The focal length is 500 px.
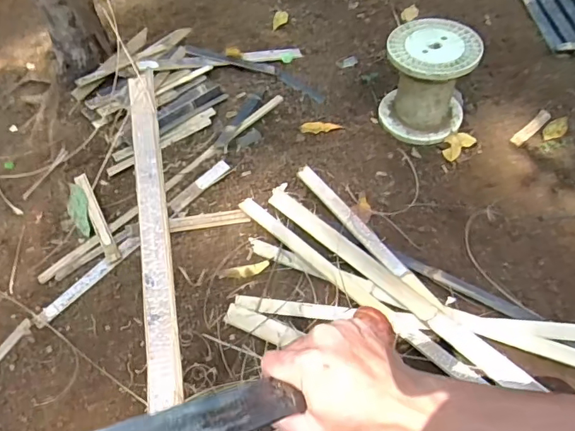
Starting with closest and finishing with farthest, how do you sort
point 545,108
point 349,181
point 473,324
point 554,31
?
point 473,324 < point 349,181 < point 545,108 < point 554,31

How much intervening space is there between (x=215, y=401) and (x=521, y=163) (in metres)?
1.031

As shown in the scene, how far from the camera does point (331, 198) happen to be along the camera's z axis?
99.9 centimetres

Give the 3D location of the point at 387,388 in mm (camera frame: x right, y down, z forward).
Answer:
(71, 123, 351)

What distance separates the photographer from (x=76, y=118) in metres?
1.155

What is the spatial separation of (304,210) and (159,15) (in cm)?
95.2

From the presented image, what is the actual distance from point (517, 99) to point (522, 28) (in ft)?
1.170

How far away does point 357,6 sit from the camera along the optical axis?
5.454 ft

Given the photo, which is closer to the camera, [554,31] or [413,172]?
[413,172]

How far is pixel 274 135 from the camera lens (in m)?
1.180

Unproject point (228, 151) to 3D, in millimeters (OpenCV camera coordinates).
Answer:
(-132, -142, 1108)

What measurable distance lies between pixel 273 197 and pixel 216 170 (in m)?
0.140

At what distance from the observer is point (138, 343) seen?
88.7 centimetres

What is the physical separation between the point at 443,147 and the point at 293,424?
97.6cm

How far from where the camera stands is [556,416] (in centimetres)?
32.9

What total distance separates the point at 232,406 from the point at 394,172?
90.1cm

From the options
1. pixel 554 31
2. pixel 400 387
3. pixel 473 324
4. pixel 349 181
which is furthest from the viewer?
pixel 554 31

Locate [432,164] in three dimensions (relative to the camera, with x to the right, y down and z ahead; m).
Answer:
(0.337, -0.119, 1.174)

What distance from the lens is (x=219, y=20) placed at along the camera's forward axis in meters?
1.510

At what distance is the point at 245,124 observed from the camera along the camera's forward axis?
1136 millimetres

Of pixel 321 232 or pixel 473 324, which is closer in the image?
pixel 473 324

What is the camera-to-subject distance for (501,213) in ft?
3.473

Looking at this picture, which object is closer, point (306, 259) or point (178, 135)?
point (306, 259)
